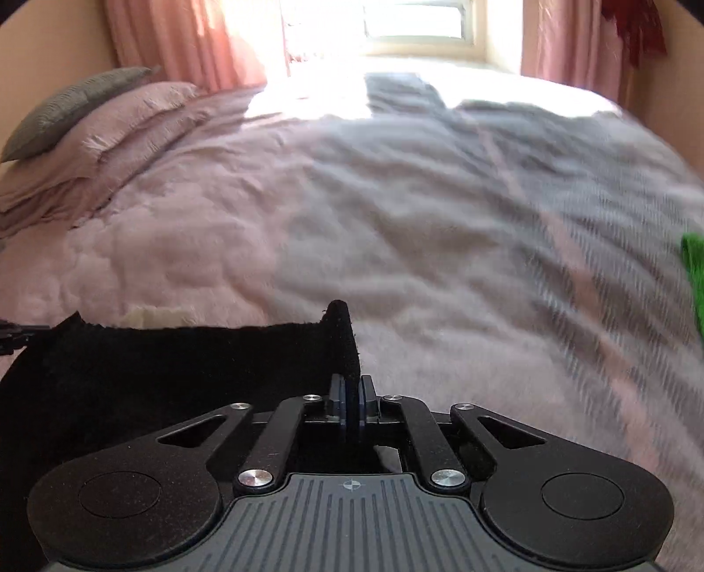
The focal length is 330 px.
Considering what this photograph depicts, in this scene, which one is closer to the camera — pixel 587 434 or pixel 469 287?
pixel 587 434

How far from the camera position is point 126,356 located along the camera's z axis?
17.0 cm

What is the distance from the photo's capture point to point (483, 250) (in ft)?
0.759

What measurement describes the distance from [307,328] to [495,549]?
144 millimetres

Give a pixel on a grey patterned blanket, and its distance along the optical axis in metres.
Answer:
[505, 185], 0.294 metres

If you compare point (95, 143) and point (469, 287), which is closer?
point (469, 287)

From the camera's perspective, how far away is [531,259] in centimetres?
21.9

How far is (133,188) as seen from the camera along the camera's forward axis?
40.6 centimetres

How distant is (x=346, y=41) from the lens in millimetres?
1411

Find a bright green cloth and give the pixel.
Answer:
(697, 276)

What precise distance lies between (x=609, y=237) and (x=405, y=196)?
0.655ft

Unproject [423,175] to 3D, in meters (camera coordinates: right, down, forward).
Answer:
(0.071, -0.132, 0.313)

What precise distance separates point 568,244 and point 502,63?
1.729 meters

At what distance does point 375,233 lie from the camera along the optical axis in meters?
0.259

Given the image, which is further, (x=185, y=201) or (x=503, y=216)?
(x=185, y=201)

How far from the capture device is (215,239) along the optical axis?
0.280 meters

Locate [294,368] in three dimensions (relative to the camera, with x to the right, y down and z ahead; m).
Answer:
(-0.030, 0.033, 0.161)

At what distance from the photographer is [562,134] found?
0.399 meters

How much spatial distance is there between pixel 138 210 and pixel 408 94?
534 millimetres
